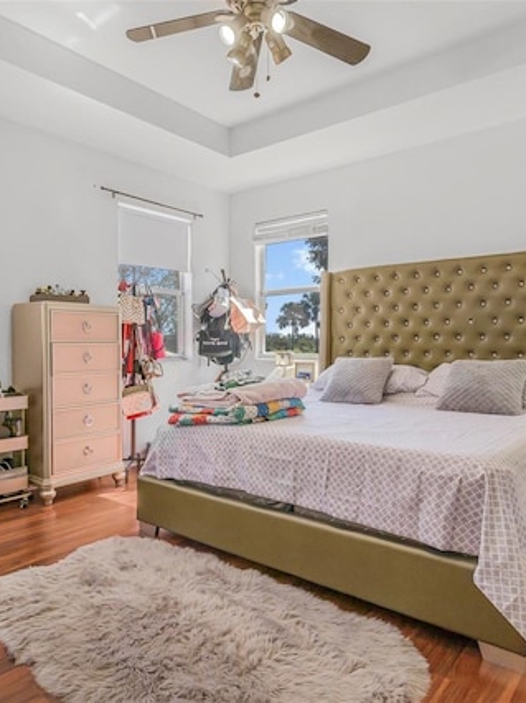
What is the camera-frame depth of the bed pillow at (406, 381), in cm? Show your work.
Opposite edges: (387, 379), (427, 379)
Actual size across the line of sight ≈ 28.5 cm
Size in pixels = 427 - 387 = 40 px
Focal length ≈ 500 px
Depth = focal length × actual size / size in pixels = 500 × 28.5 / 40 = 356.2 cm
